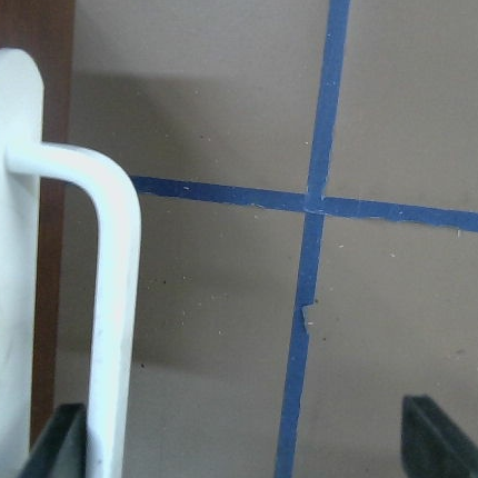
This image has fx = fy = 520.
Relative to the end effector, the white handle at <112, 310> falls on the left.
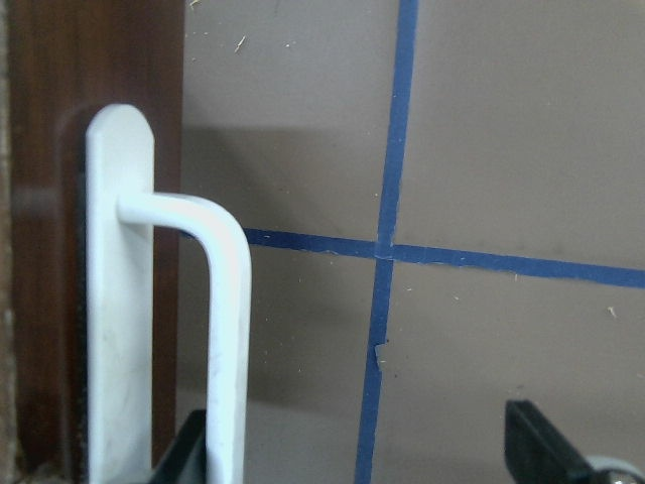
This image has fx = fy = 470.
Relative to the end effector, the white plastic bar handle at <227, 334> falls on the left.
